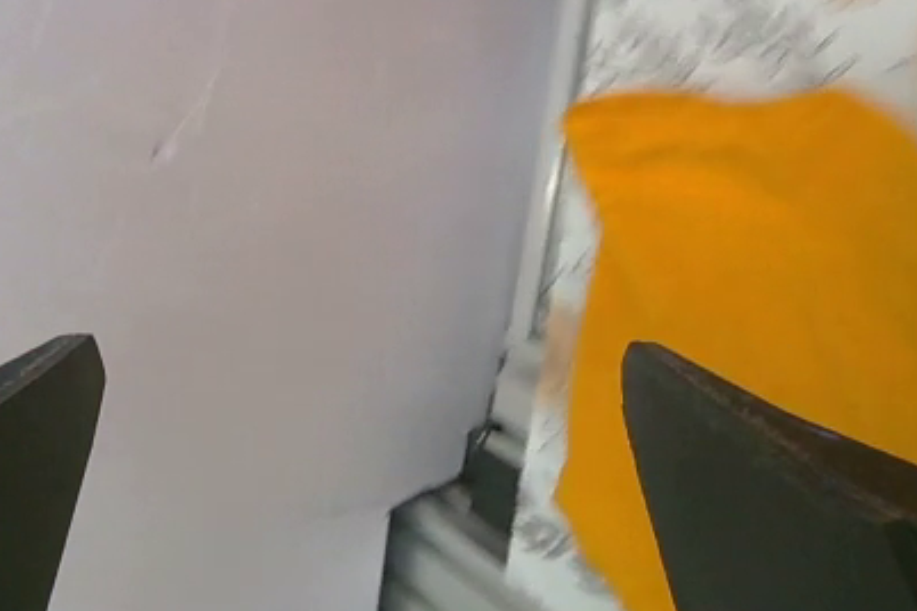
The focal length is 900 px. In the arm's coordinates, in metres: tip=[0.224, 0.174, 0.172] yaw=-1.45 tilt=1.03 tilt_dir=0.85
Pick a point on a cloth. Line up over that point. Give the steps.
Cloth: at (915, 308)
Where the gripper would land: (751, 254)
Error right in the picture ≈ 0.043 m
Error up in the picture ≈ -0.006 m
Picture right, in the arm's axes = (cos(yaw), sin(yaw)) = (cos(-1.45), sin(-1.45)) = (0.121, -0.993)
Picture up, in the arm's axes = (-sin(yaw), cos(yaw)) = (0.993, 0.121)
Move = error right * picture right + error up * picture up = 0.043 * (0.121, -0.993) + (-0.006) * (0.993, 0.121) = (-0.001, -0.043) m
Target = tip + move = (0.224, 0.174) + (-0.001, -0.043) = (0.223, 0.131) m
Distance to move = sqrt((-0.001)^2 + (-0.043)^2) = 0.043 m
Lined up before the move (within 0.02 m)? 0.043 >= 0.02, so no
